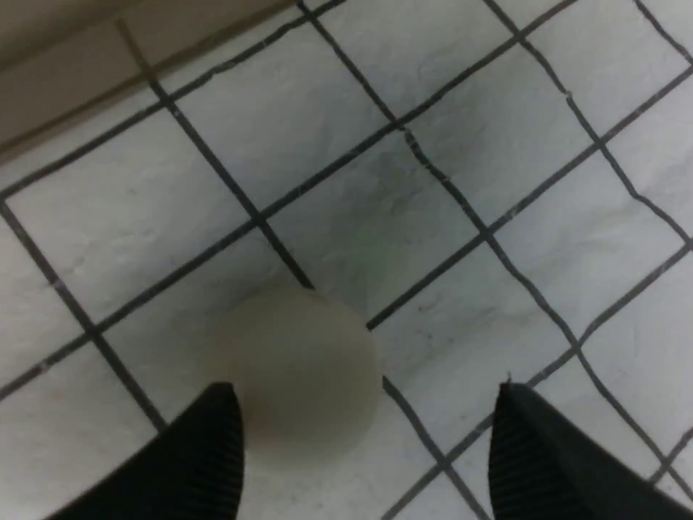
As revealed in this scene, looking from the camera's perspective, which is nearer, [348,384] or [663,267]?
[348,384]

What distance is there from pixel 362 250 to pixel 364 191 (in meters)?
0.02

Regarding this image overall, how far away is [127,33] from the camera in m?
0.19

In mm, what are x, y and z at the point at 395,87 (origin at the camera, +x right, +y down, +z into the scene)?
(15, -53, 201)

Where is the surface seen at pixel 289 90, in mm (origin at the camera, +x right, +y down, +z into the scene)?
(-17, -50, 193)

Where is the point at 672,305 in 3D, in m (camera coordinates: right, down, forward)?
(0.101, 0.014, 0.200)

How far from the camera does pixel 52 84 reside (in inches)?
6.96

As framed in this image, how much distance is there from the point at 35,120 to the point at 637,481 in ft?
0.53

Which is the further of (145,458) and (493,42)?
(493,42)

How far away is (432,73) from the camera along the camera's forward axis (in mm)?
206

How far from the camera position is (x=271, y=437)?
0.527ft

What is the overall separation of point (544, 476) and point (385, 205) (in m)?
0.11

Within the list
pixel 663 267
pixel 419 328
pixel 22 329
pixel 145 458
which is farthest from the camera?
pixel 663 267

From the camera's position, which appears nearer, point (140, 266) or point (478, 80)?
point (140, 266)

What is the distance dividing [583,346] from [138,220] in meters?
0.13

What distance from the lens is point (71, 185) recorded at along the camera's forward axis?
0.17 meters

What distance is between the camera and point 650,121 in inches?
8.63

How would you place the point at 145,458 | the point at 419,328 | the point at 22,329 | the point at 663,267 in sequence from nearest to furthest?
the point at 145,458, the point at 22,329, the point at 419,328, the point at 663,267

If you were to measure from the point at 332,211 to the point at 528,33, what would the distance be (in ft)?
0.31

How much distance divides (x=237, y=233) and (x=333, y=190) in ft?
0.10

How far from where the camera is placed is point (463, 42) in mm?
212

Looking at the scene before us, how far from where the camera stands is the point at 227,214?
0.18 meters

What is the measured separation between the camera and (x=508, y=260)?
0.19m
